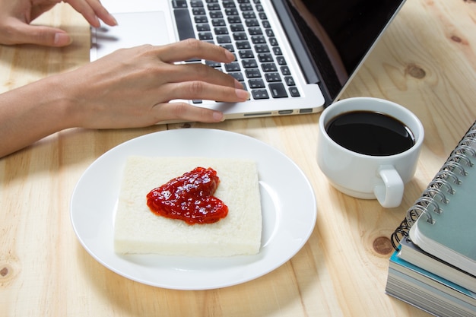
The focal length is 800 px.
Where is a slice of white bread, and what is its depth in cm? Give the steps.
Pixel: (178, 231)
Edge pixels: (117, 210), (260, 210)
Apparent span = 260 - 117 = 143 px
Actual span ≈ 11.5 cm
Depth = focal length × actual span / apparent span = 800 × 11.5 / 143 = 64.3 cm
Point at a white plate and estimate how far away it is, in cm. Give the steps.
Pixel: (196, 272)
Edge pixels: (71, 210), (315, 208)
Apparent span = √((315 - 71)² + (210 - 208)²) = 244 px
Actual span ≈ 20.2 cm
Depth = focal length × actual span / apparent span = 800 × 20.2 / 244 = 66.2 cm
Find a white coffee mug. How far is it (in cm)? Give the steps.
Pixel: (365, 165)
Edge pixels: (332, 104), (401, 201)
Apparent span = √((401 - 332)² + (201 - 104)²) = 119 px
Actual span ≈ 9.8 cm
Depth = focal length × actual span / apparent span = 800 × 9.8 / 119 = 65.9 cm
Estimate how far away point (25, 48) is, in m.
0.864
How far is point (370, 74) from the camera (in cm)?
84.4
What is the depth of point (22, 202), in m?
0.683
